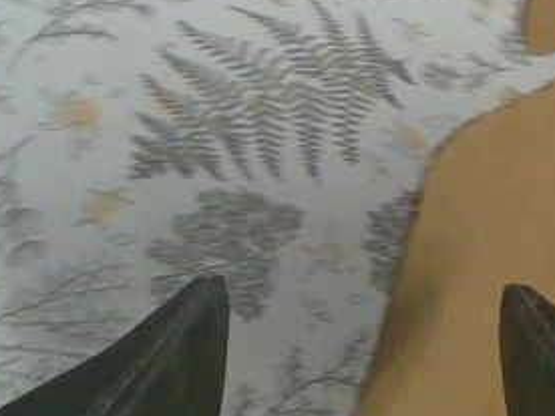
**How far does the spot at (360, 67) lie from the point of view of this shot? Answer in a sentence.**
The spot at (360, 67) sits about 17.0 inches away.

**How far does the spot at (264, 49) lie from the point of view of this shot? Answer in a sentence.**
The spot at (264, 49) sits about 16.5 inches away.

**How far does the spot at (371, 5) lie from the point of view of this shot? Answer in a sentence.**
The spot at (371, 5) sits about 17.9 inches away.

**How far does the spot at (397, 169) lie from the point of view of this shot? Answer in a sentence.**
The spot at (397, 169) sits about 16.1 inches away.

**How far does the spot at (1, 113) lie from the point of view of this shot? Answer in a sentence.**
The spot at (1, 113) sits about 14.3 inches away.

